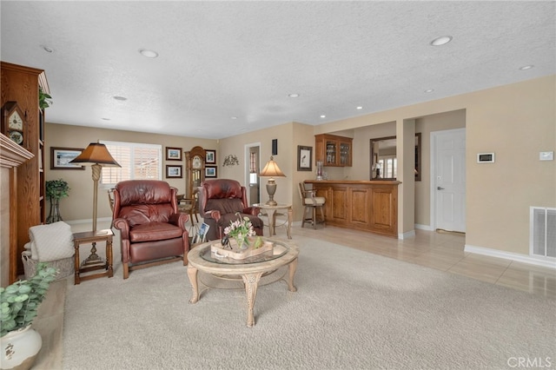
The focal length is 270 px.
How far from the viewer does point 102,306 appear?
88.0 inches

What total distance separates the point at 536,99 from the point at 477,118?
0.64 meters

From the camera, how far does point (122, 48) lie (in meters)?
2.62

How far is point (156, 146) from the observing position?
7.62 meters

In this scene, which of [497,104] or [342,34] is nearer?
[342,34]

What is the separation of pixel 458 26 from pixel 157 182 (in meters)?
3.79

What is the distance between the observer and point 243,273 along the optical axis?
1.96 meters

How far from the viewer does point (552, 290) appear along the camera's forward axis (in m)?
2.59

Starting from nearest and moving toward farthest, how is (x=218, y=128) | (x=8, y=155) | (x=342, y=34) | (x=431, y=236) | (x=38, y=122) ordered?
(x=8, y=155) < (x=342, y=34) < (x=38, y=122) < (x=431, y=236) < (x=218, y=128)

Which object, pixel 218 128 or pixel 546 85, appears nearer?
pixel 546 85

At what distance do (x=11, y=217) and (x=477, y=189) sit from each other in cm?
565

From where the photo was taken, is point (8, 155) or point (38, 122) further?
point (38, 122)

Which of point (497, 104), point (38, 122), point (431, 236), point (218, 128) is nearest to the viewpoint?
point (38, 122)

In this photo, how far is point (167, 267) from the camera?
126 inches

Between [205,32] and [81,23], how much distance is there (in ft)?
3.28

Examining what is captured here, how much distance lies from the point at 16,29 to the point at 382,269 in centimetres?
425

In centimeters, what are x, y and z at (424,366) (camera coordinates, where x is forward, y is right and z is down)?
(152, 84, 104)

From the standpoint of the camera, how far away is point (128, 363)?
1.54 m

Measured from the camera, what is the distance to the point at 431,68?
3.10m

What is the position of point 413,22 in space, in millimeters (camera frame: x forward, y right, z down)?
(2186, 1108, -1337)

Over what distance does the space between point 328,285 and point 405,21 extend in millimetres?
2451

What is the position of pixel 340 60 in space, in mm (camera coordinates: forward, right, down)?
(2902, 686, -1358)

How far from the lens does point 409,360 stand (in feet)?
5.16
